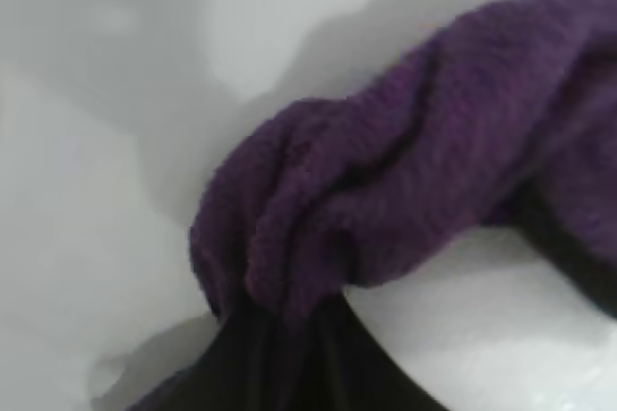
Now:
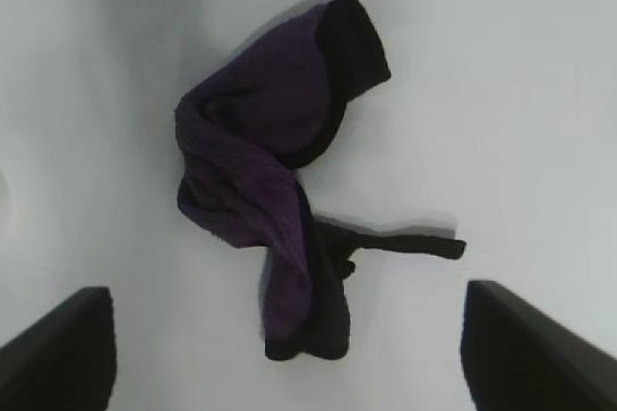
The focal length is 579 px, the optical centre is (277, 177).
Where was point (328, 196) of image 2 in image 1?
out of view
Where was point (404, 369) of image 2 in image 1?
out of view
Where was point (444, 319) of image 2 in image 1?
out of view
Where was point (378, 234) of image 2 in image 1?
out of view
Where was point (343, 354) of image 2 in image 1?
out of view
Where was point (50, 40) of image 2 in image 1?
out of view
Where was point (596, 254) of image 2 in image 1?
out of view
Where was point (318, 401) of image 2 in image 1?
out of view
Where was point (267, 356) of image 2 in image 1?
out of view
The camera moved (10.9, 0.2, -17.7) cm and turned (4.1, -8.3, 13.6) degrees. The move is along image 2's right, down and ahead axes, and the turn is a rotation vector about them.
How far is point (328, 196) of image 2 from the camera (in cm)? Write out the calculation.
Same point in image 1: out of view, so can't triangulate
Depth: about 28.7 cm
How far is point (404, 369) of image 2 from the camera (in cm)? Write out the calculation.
Same point in image 1: out of view, so can't triangulate
Depth: about 28.2 cm
